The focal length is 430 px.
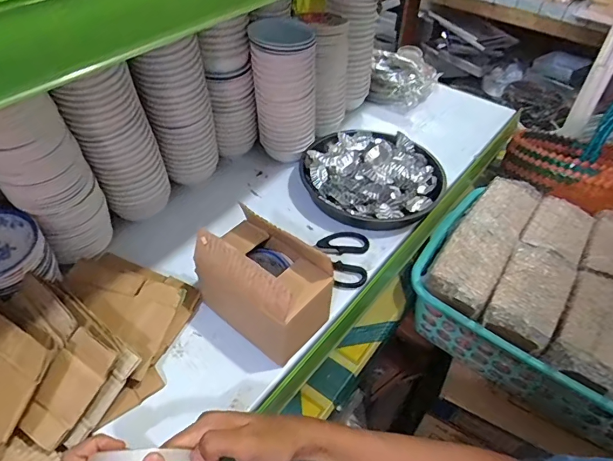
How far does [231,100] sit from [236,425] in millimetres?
449

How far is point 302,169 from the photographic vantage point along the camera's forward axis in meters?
0.648

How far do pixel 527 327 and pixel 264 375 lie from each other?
348mm

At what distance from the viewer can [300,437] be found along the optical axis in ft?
1.200

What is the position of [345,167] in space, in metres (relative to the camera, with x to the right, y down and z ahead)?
(0.058, -0.093, 0.641)

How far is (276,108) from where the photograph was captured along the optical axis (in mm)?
638

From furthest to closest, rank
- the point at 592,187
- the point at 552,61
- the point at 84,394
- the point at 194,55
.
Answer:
1. the point at 552,61
2. the point at 592,187
3. the point at 194,55
4. the point at 84,394

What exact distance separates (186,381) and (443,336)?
0.418 metres

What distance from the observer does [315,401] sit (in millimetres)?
563

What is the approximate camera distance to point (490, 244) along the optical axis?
650 millimetres

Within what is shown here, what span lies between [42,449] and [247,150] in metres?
0.481

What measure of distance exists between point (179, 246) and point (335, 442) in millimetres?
335

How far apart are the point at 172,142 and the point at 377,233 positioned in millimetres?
307

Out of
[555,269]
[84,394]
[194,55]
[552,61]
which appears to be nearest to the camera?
[84,394]

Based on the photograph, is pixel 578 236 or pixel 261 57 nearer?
pixel 261 57

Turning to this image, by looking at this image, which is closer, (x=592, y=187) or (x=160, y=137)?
(x=160, y=137)

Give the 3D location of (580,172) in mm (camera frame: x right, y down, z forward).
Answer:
(466, -99, 738)

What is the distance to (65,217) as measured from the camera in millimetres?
478

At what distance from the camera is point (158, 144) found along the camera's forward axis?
57.2 centimetres

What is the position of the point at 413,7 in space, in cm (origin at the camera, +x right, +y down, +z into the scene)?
(55.9, -116.8, 228.1)

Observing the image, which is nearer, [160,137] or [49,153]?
[49,153]

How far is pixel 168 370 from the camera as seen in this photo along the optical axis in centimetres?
44.9

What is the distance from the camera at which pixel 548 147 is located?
89.6 centimetres
